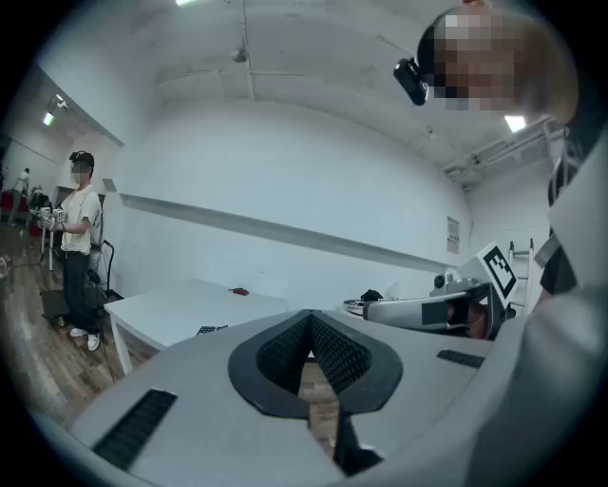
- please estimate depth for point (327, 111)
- 132 centimetres
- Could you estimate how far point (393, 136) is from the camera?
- 140 centimetres
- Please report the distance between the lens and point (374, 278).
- 138 centimetres
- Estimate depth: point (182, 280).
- 115 centimetres
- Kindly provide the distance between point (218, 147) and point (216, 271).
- 119 centimetres
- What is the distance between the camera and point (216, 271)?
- 120 centimetres
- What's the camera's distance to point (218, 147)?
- 112 centimetres
